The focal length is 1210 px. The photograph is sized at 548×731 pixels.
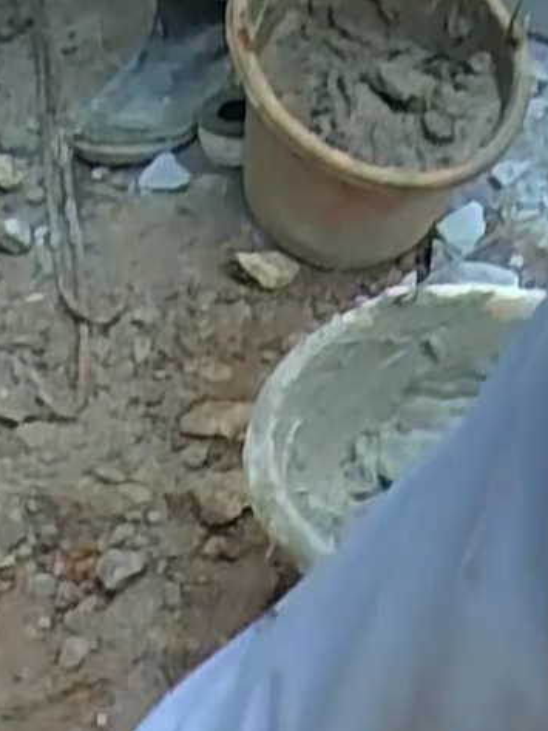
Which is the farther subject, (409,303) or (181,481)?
(181,481)

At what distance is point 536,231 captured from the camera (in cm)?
120.7

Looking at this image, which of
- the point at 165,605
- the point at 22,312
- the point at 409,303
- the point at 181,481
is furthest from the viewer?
the point at 22,312

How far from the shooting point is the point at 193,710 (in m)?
0.336

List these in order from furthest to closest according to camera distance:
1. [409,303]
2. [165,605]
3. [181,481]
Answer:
[181,481]
[165,605]
[409,303]

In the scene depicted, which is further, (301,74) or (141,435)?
(301,74)

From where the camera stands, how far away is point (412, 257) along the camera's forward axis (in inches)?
46.70

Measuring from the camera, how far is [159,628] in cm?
85.2

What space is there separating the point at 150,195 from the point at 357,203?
0.250m

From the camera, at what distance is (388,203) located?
3.419ft

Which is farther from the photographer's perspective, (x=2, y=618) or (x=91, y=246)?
(x=91, y=246)

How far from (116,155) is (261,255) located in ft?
0.648

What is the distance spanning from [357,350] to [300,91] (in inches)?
18.03

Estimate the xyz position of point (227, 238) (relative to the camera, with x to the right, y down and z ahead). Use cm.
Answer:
(-4.4, -11.8, 116.5)

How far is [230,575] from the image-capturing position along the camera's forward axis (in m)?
0.872

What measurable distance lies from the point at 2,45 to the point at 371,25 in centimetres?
45.6

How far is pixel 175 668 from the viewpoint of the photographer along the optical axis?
83.0 cm

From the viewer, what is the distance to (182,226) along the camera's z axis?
1.179 m

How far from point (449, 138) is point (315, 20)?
0.214 meters

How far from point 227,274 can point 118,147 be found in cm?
19.0

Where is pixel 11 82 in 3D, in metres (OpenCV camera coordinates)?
(-0.282, -0.301, 1.347)

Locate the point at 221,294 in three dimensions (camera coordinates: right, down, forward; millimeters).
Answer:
(-48, -64, 1121)

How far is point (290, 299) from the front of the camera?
111.8cm
